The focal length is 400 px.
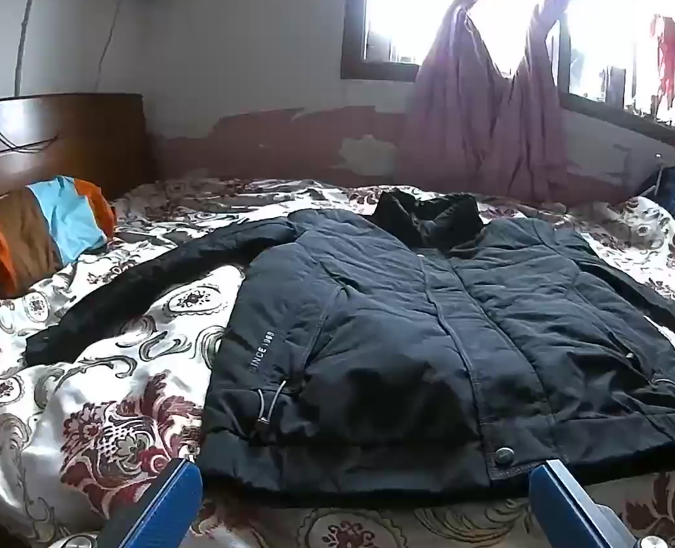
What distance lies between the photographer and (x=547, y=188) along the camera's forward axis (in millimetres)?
1391

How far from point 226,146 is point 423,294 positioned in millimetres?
1346

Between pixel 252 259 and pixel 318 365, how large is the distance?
9.63 inches

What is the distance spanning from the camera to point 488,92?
1.325 m

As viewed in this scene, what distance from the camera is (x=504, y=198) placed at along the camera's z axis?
4.559 feet

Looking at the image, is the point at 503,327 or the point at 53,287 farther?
the point at 53,287

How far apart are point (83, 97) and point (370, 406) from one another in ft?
4.751

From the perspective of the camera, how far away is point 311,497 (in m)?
0.238

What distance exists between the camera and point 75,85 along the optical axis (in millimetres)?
1064

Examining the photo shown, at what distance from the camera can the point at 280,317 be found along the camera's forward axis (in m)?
0.389

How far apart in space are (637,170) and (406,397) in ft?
5.686

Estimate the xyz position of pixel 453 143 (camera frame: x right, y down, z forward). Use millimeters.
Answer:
(419, -506, 1399)

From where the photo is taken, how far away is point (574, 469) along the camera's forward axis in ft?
0.681

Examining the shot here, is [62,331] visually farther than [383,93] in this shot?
No

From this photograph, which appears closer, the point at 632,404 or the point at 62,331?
the point at 632,404

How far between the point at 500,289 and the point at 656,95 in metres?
1.701

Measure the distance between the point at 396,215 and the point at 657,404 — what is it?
1.916ft

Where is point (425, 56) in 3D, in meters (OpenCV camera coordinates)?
(0.314, -0.857, 1.350)

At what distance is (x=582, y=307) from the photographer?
40.6cm

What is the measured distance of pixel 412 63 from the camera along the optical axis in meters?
1.419

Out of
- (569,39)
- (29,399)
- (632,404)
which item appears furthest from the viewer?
(569,39)

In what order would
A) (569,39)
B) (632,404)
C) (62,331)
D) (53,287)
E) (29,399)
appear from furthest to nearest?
1. (569,39)
2. (53,287)
3. (62,331)
4. (29,399)
5. (632,404)

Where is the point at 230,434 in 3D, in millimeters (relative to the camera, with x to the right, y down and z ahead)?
(-82, 117, 272)
